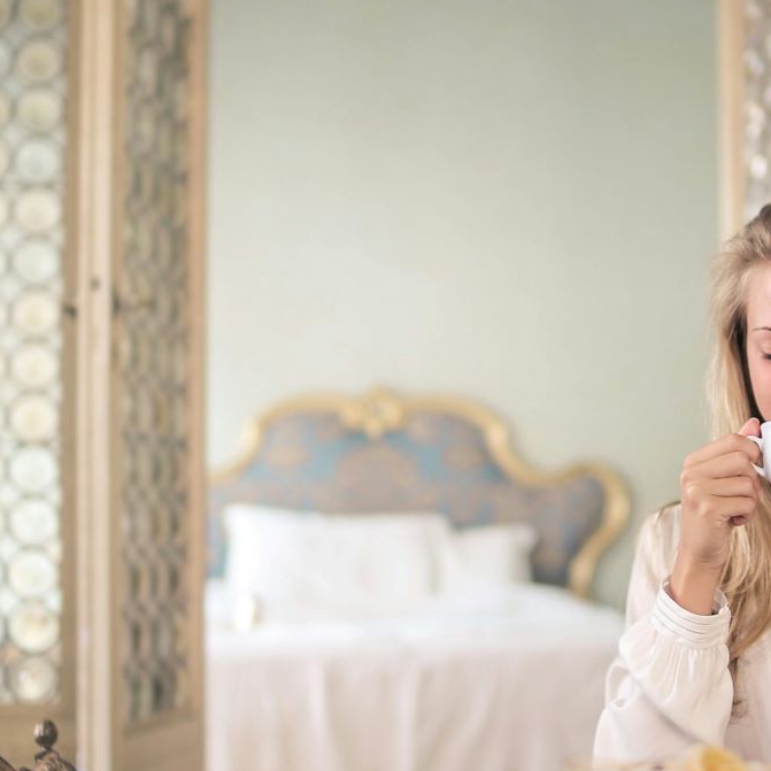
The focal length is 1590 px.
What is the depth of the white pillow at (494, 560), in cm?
621.5
